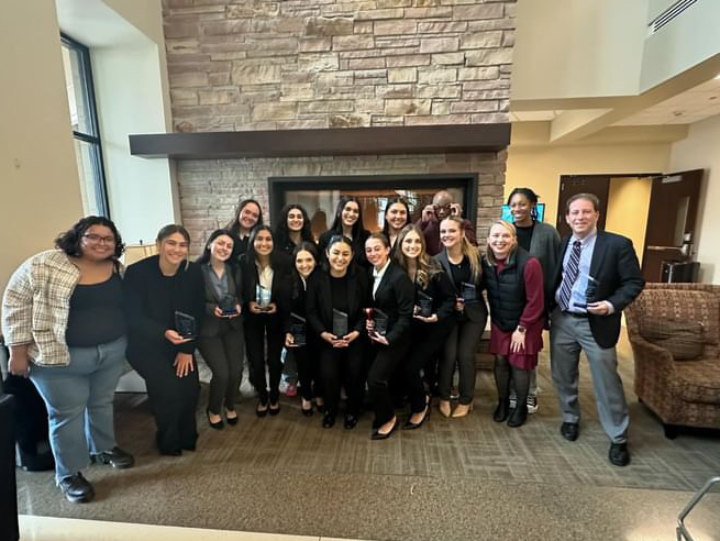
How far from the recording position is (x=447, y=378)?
8.88 ft

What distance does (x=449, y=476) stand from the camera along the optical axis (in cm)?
209

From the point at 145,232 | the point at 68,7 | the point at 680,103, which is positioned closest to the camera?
the point at 68,7

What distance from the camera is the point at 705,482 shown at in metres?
2.03

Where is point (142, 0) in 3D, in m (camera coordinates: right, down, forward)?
(-1.99, -2.46, 3.56)

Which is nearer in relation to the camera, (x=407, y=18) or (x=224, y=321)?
(x=224, y=321)

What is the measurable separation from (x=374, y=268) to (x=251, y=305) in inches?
33.9

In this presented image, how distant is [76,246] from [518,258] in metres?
2.51

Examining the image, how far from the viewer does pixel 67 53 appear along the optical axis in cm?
367

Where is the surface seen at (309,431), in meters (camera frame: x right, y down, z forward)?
(-0.35, 1.11, 2.54)

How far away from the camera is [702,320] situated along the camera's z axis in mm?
2710

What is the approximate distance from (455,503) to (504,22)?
397 cm

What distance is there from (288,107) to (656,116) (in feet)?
18.9

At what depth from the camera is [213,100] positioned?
3.90 metres

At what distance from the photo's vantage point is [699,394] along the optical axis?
234 cm

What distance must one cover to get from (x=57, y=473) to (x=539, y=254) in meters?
3.21

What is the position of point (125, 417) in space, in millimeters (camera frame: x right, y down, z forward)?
(-1749, 1101, 2766)

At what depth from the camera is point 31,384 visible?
206cm

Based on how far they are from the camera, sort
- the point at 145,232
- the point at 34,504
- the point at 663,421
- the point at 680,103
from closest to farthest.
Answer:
the point at 34,504 < the point at 663,421 < the point at 145,232 < the point at 680,103

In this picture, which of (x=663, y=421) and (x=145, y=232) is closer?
(x=663, y=421)

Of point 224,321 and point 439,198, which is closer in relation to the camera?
point 224,321

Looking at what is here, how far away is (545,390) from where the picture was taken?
10.4 feet

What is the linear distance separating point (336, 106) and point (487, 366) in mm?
2931
